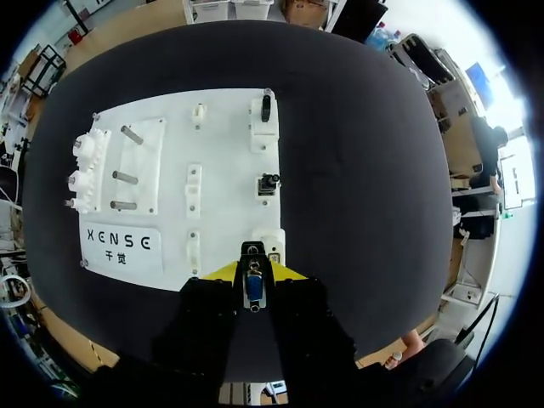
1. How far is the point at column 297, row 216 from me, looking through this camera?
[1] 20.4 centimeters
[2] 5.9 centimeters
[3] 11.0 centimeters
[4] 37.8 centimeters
[1]
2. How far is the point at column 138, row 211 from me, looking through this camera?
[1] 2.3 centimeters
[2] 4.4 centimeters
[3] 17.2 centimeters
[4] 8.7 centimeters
[3]
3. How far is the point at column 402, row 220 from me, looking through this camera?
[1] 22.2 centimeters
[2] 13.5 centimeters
[1]
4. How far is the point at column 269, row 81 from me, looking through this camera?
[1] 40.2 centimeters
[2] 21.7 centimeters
[2]
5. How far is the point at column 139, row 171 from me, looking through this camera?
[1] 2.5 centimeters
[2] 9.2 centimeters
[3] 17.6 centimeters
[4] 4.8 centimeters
[3]
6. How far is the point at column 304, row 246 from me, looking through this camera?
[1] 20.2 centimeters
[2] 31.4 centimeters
[1]
